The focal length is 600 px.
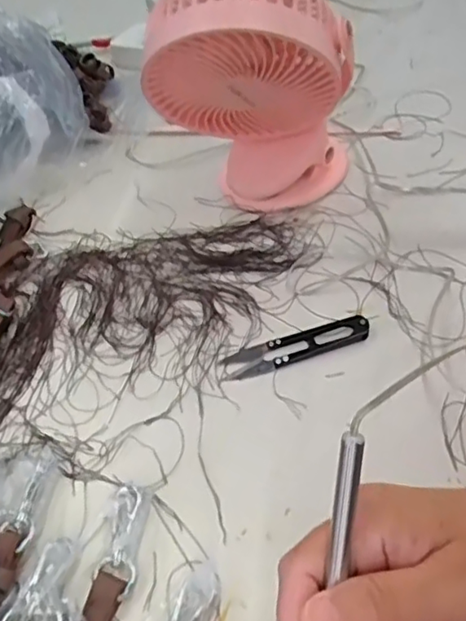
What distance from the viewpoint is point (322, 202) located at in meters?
0.482

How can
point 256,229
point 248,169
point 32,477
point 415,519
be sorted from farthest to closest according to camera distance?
1. point 248,169
2. point 256,229
3. point 32,477
4. point 415,519

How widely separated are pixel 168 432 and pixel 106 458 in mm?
40

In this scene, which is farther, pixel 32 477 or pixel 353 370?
pixel 353 370

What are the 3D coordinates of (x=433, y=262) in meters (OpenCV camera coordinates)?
(0.147, -0.036, 0.436)

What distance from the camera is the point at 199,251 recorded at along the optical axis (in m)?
0.457

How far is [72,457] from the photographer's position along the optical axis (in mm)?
370

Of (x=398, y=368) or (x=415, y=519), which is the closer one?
(x=415, y=519)

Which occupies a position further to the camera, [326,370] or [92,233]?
[92,233]

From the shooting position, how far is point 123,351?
1.361 feet

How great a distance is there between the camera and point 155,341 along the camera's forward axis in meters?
0.416

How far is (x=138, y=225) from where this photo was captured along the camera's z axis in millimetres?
481

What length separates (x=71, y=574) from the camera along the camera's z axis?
316 mm

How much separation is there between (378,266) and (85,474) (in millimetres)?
246

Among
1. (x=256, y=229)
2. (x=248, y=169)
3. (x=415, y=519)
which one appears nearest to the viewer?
(x=415, y=519)

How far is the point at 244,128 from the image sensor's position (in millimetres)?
463

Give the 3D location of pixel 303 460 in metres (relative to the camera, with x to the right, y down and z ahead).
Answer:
(0.041, 0.088, 0.354)

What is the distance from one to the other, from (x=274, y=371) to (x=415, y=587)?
0.182 meters

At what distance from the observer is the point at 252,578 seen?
314 millimetres

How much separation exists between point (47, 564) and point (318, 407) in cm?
17.4

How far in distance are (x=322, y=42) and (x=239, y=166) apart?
153 millimetres

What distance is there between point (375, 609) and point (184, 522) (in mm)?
144

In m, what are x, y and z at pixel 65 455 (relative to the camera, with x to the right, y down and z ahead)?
(-0.102, 0.089, 0.371)
